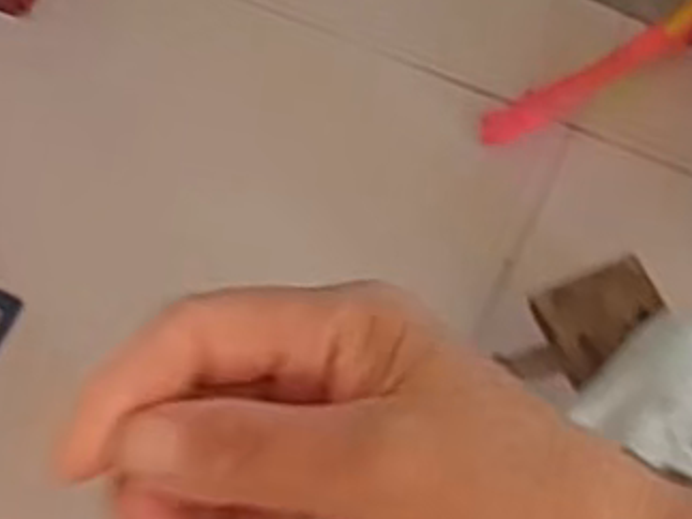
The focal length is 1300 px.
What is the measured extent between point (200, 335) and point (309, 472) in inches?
1.62

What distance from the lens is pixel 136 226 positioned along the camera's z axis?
72.40 inches

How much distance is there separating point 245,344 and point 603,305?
1074 millimetres

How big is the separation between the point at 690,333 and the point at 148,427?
1047 mm

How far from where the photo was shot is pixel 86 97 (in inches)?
69.56

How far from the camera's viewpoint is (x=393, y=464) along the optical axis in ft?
0.883

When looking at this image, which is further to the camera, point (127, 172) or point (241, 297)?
point (127, 172)

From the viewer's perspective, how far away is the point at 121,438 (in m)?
0.280

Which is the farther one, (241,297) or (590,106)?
(590,106)

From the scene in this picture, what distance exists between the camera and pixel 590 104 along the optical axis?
1.589 metres

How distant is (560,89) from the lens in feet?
5.245

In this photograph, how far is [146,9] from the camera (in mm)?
1748

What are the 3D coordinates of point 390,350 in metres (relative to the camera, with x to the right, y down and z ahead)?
(0.010, 0.020, 0.289)

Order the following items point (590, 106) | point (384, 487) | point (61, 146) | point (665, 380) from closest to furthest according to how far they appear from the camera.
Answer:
point (384, 487) < point (665, 380) < point (590, 106) < point (61, 146)

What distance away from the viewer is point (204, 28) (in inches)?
70.07

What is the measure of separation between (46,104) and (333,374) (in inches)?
60.28

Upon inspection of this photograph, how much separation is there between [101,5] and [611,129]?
0.687 m

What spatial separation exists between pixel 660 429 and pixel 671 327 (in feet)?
0.387

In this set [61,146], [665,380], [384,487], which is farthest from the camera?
[61,146]

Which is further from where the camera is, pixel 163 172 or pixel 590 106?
pixel 163 172

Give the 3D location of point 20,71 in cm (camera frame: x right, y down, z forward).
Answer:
(-42.9, -24.7, 171.1)

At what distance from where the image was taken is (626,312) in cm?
132.5

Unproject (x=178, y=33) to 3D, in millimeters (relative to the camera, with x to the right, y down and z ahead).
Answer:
(-228, -308, 1774)
